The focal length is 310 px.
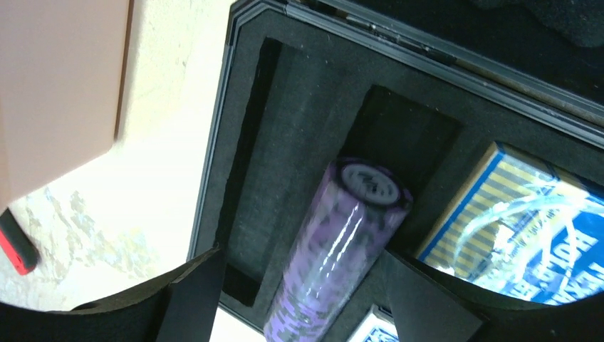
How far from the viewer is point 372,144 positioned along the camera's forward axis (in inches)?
6.25

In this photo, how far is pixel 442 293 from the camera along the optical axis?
81 millimetres

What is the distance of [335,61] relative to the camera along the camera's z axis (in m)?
0.13

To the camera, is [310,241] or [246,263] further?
[246,263]

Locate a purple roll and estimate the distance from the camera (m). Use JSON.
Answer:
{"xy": [342, 236], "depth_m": 0.137}

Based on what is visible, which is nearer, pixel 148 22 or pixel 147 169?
pixel 148 22

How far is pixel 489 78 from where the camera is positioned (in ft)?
0.36

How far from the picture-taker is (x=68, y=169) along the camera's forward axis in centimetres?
23.2

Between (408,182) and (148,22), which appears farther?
(148,22)

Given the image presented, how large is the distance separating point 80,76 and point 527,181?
251 millimetres

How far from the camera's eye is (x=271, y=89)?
0.17 m

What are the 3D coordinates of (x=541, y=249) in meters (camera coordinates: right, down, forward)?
(0.087, 0.028, 0.113)

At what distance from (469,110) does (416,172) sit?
0.04 metres

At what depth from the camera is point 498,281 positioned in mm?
124

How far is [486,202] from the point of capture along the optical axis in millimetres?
118

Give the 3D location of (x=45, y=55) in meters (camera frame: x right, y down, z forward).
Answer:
(-0.144, -0.065, 0.168)

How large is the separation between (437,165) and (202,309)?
0.11 meters

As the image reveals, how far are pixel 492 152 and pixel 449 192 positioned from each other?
0.02 meters
